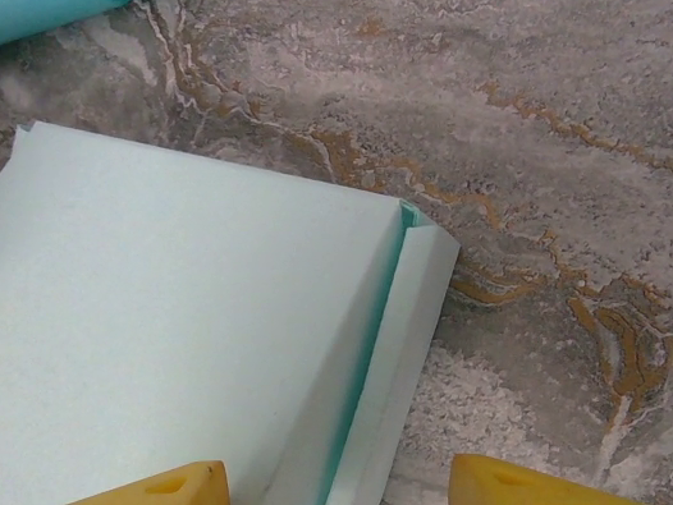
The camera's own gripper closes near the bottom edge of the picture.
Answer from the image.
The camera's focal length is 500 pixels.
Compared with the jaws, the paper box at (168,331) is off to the left.
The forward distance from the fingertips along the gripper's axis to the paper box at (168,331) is four centimetres.
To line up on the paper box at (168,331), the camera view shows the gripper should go up.
